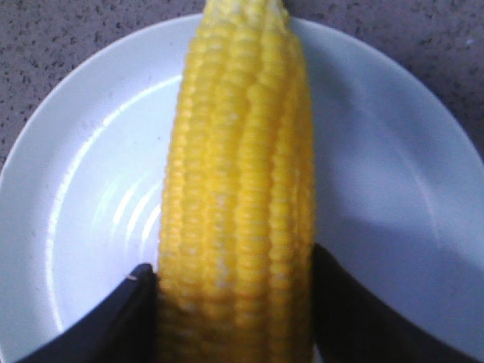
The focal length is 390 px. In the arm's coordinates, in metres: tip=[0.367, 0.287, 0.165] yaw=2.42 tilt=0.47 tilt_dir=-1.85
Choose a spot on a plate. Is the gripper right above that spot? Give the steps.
Plate: at (401, 172)
Where the gripper would land: (238, 290)
Offset right in the picture: about 0.051 m
Offset up in the picture: about 0.036 m
Picture right, in the arm's axes = (cos(yaw), sin(yaw)) = (cos(2.42), sin(2.42)) = (-0.751, 0.661)
Picture up, in the arm's axes = (-sin(yaw), cos(yaw)) = (-0.661, -0.751)
Move = offset right * picture right + offset up * picture up = 0.051 * (-0.751, 0.661) + 0.036 * (-0.661, -0.751) = (-0.062, 0.007) m
Goal = tip + move = (0.367, 0.287) + (-0.062, 0.007) = (0.305, 0.294) m
Length of the move = sqrt((-0.062)^2 + 0.007^2) = 0.062 m
Lined up (within 0.02 m)? 0.062 >= 0.02, so no
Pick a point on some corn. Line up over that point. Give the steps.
Corn: at (237, 225)
Where the gripper would land: (238, 290)
Offset right in the picture: about 0.004 m
Offset up in the picture: about 0.020 m
Picture right, in the arm's axes = (cos(yaw), sin(yaw)) = (cos(2.42), sin(2.42)) = (-0.751, 0.661)
Picture up, in the arm's axes = (-sin(yaw), cos(yaw)) = (-0.661, -0.751)
Move = offset right * picture right + offset up * picture up = 0.004 * (-0.751, 0.661) + 0.020 * (-0.661, -0.751) = (-0.016, -0.012) m
Goal = tip + move = (0.367, 0.287) + (-0.016, -0.012) = (0.351, 0.275) m
Length of the move = sqrt((-0.016)^2 + (-0.012)^2) = 0.02000 m
Already lined up (within 0.02 m)? 0.02000 >= 0.02, so no
